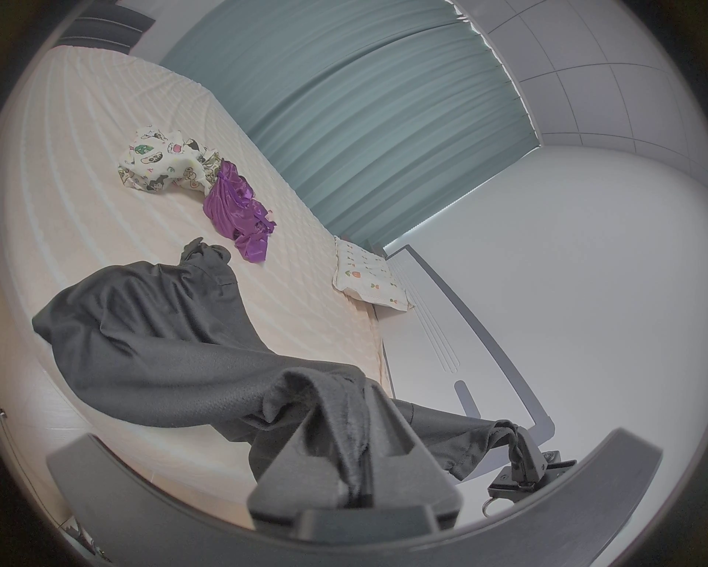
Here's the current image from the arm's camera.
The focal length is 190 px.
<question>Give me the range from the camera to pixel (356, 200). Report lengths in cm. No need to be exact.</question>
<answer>~165 centimeters</answer>
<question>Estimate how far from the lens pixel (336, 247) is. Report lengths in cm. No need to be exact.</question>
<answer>~129 centimeters</answer>
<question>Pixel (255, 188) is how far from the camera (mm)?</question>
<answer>~726 millimeters</answer>
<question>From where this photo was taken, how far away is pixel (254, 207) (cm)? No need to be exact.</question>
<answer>~53 centimeters</answer>
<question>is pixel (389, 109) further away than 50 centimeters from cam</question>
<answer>yes</answer>
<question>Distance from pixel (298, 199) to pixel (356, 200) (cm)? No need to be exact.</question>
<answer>~62 centimeters</answer>
